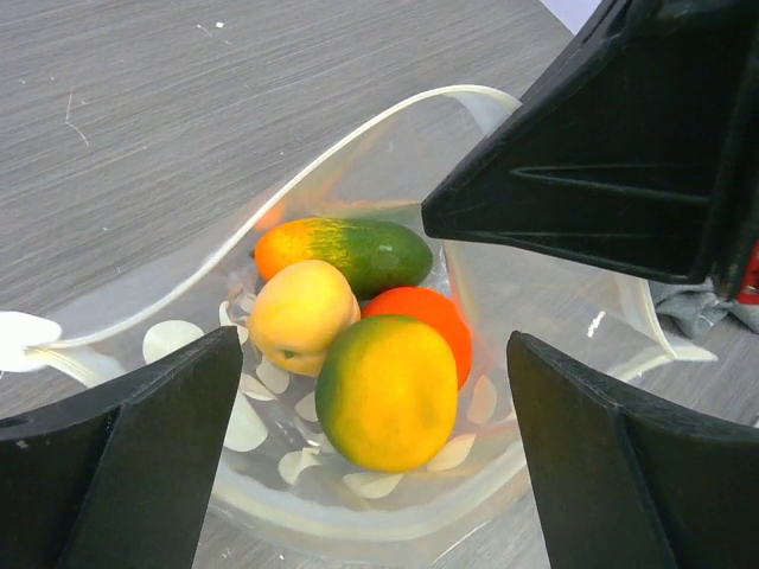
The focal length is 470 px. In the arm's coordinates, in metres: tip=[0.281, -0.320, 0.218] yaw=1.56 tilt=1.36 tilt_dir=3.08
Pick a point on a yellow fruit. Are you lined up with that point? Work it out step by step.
Yellow fruit: at (388, 379)
Where the gripper would land if it went straight down: (337, 395)
Gap right in the image ≈ 0.022 m
Gap up in the image ≈ 0.006 m
Image right, in the arm's axes = (cos(yaw), sin(yaw)) = (cos(1.56), sin(1.56)) = (0.011, 1.000)
Image up, in the arm's axes = (-sin(yaw), cos(yaw)) = (-1.000, 0.011)
Move = gap right × image right + gap up × image up = 0.022 × (0.011, 1.000) + 0.006 × (-1.000, 0.011) = (-0.006, 0.022) m
Goal = tip + move = (0.281, -0.320) + (-0.006, 0.022) = (0.275, -0.298) m
Length of the move = √((-0.006)² + 0.022²) = 0.023 m
Lined up (within 0.02 m)? 0.023 ≥ 0.02, so no
